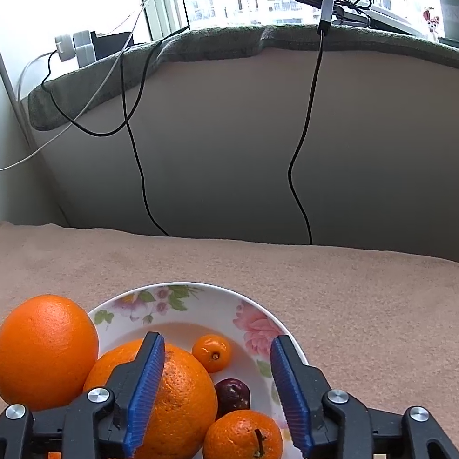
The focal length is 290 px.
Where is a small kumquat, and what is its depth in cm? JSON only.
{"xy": [212, 353], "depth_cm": 16.3}
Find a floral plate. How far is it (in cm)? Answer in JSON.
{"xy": [251, 324], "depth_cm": 17.4}
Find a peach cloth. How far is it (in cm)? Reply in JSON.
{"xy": [423, 324], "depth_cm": 17.2}
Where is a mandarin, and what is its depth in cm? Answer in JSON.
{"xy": [244, 447], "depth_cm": 10.3}
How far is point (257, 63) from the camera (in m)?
0.258
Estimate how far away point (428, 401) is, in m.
0.133
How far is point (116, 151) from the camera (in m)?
0.397
